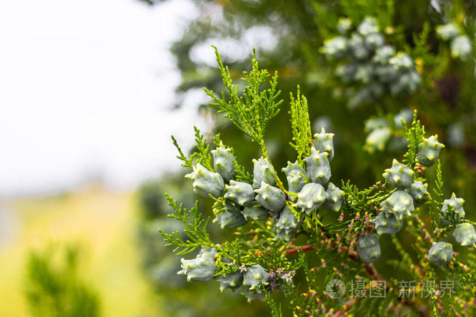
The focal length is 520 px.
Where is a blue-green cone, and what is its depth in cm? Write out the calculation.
Pixel: (224, 162)
Edge pixels: (219, 142), (229, 180)
Size in the image = √((229 − 219)² + (180 − 142)²) = 39 px
Physical size ≈ 1.8 cm
Depth = focal length × physical size / size in the image = 520 × 1.8 / 39 = 24.0 cm
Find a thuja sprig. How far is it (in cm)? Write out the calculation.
Pixel: (248, 100)
Edge pixels: (214, 46), (264, 151)
Size in the image = √((264 − 214)² + (151 − 46)²) = 116 px
Physical size ≈ 5.2 cm
Depth = focal length × physical size / size in the image = 520 × 5.2 / 116 = 23.3 cm
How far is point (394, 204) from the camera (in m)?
0.22
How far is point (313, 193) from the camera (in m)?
0.22
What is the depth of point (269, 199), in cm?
22.2
